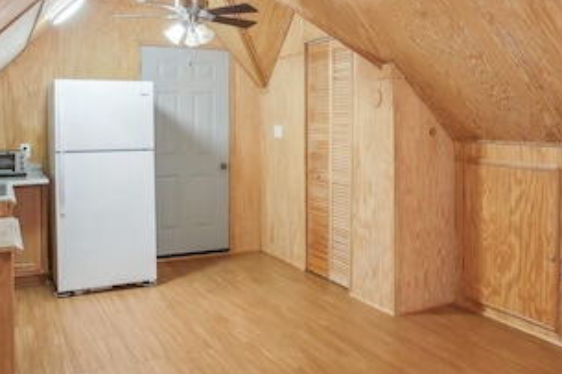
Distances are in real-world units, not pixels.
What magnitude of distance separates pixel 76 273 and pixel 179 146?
1.64 m

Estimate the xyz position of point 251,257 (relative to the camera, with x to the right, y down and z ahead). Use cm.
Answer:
(-29, 70, 619)

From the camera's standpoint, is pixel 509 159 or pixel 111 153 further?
pixel 111 153

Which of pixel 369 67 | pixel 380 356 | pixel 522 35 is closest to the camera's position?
pixel 522 35

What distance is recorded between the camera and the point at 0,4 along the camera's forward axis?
2497mm

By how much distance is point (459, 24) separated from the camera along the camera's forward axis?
318cm

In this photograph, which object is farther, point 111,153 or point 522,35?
point 111,153

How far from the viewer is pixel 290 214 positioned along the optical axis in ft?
19.3

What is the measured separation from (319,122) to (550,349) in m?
2.59

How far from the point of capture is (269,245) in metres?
6.30

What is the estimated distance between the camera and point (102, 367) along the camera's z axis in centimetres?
358

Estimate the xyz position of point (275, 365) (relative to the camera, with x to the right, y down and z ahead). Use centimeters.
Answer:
(-3, 102, 356)

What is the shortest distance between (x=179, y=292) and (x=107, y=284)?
60 cm

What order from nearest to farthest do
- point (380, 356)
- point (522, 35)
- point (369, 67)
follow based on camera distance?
point (522, 35) < point (380, 356) < point (369, 67)

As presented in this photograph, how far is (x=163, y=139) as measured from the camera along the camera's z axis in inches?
232

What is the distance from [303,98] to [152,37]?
5.38ft

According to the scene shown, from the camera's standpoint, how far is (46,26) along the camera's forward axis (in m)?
5.12

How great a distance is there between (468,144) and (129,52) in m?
3.33

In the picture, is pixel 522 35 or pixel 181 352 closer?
pixel 522 35

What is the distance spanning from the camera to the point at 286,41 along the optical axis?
568 centimetres

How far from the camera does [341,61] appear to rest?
4846 mm

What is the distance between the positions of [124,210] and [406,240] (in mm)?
2329

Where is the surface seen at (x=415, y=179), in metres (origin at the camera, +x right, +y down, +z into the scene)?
(1.00, -0.07, 4.32)
